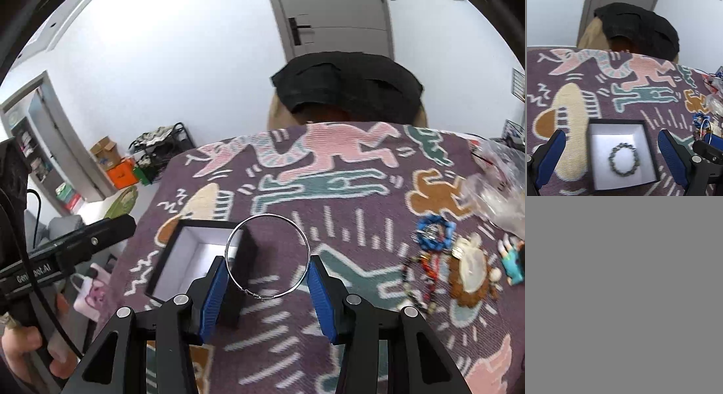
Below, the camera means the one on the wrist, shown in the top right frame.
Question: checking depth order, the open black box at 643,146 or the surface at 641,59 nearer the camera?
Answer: open black box at 643,146

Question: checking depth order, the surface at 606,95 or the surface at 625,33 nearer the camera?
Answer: surface at 606,95

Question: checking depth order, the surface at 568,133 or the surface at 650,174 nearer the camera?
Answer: surface at 650,174

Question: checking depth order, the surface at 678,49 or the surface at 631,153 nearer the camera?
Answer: surface at 631,153

